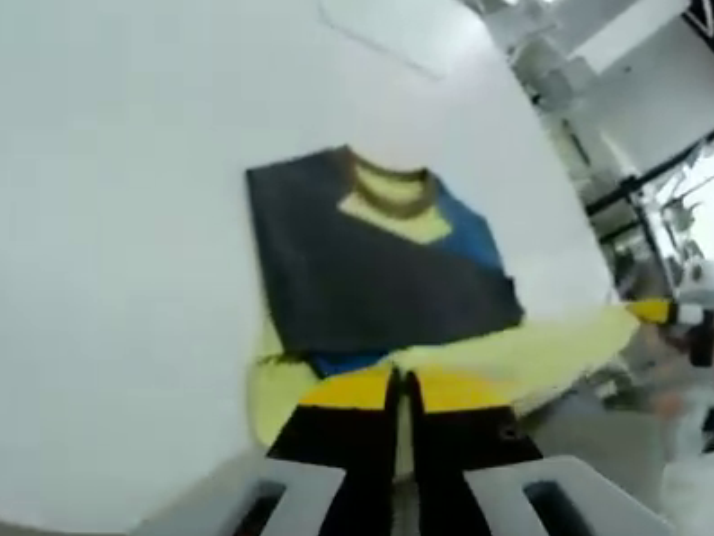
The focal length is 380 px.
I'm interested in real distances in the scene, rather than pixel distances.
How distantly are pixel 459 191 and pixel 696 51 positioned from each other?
5215mm

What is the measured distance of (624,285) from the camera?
1975 mm

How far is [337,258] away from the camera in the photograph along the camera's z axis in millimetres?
318

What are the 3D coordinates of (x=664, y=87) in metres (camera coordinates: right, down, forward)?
(3.773, -2.090, 3.170)

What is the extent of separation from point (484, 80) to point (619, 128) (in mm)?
4343

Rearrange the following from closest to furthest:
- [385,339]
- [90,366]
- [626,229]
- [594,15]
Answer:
[90,366] < [385,339] < [626,229] < [594,15]

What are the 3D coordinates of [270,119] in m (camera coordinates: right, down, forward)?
(-0.086, -0.140, 0.344)

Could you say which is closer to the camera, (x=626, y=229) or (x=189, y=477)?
(x=189, y=477)

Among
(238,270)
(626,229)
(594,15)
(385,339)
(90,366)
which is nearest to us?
(90,366)

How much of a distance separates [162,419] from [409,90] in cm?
53.3

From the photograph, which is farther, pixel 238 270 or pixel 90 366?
pixel 238 270

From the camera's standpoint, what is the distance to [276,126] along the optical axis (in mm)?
345

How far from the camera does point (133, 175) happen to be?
242 mm

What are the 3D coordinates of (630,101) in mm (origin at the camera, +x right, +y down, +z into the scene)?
(3418, -1982, 3554)

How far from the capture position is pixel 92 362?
7.28 inches

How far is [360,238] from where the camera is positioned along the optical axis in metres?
0.344

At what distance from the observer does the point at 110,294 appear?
207 mm

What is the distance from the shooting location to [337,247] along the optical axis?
32.3 centimetres

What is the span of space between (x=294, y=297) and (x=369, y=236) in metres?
0.106

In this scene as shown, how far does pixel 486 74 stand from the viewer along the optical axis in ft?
2.696

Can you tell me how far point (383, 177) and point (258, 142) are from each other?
14.5cm

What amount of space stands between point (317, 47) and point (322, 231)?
27.9 centimetres
